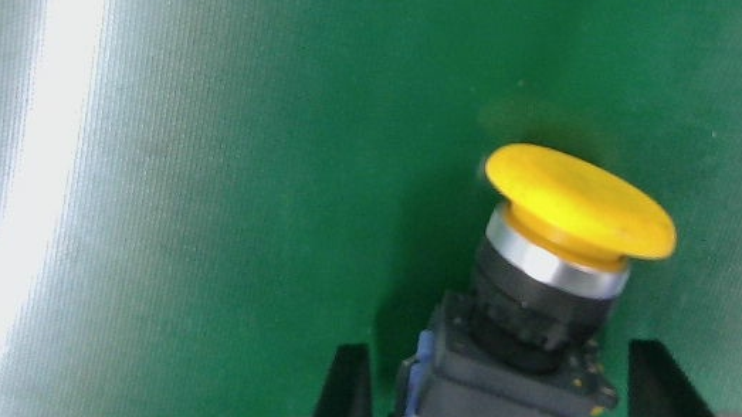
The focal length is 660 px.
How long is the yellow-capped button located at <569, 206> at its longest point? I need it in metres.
approx. 0.04 m
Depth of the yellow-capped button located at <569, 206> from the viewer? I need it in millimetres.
approx. 127 mm
